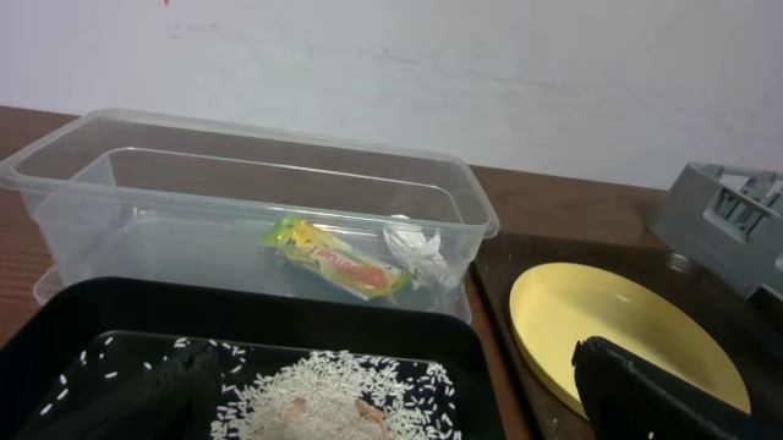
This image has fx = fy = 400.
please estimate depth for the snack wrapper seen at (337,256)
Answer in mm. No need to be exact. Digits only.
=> 274
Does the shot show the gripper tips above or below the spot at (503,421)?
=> above
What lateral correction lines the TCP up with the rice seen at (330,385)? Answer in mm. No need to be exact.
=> left: 42
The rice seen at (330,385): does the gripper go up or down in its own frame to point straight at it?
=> down
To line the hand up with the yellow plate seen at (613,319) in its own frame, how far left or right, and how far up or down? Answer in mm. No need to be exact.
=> right: 206, then down: 174
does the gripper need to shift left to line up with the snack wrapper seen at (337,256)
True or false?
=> true
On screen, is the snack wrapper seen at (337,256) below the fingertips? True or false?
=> false
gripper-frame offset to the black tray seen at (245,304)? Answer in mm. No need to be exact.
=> left: 99, then down: 95, then forward: 142
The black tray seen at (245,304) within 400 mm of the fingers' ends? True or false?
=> true
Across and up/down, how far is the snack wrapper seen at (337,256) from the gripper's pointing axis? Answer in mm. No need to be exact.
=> left: 39, then down: 71
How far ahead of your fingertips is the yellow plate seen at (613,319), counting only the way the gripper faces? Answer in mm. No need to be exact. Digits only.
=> 221
